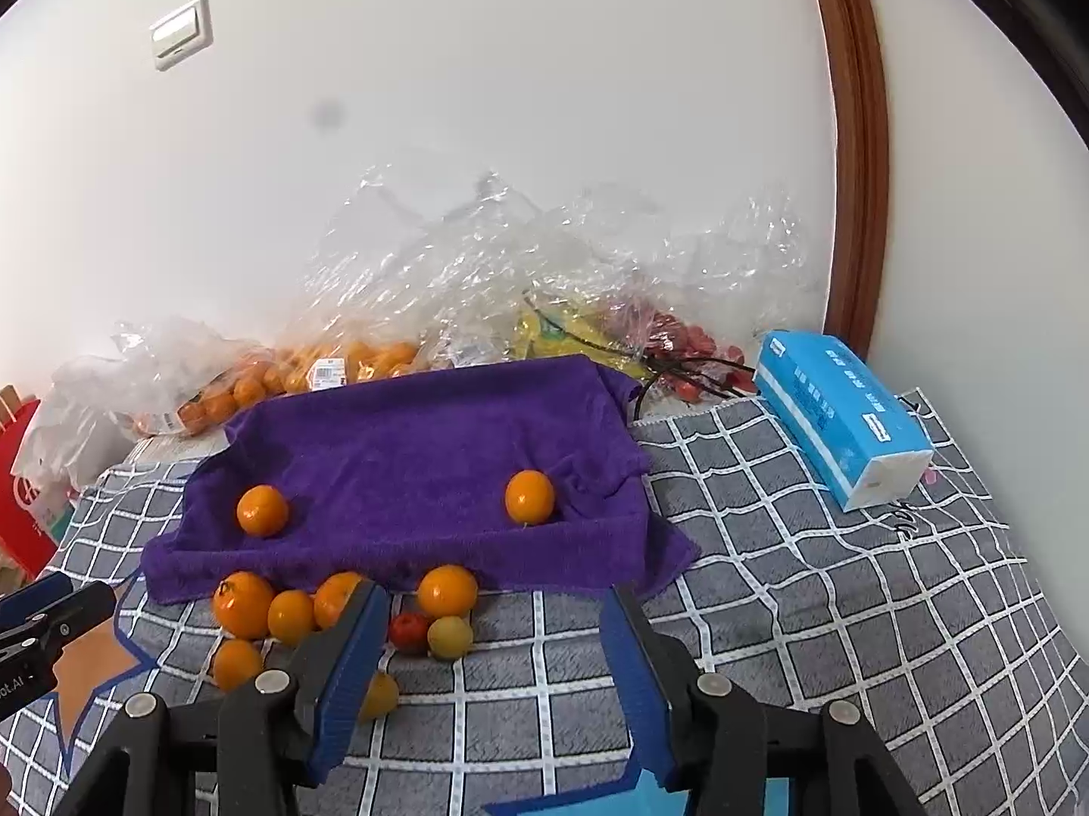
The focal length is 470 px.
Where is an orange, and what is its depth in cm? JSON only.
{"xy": [447, 589], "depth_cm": 25.2}
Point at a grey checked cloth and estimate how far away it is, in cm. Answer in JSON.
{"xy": [806, 637], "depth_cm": 19.7}
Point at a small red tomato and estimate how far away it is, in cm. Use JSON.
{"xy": [406, 633], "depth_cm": 24.2}
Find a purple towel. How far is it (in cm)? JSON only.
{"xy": [393, 473], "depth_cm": 36.8}
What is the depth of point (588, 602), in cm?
25.6
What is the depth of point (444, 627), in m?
0.237
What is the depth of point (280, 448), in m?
0.415
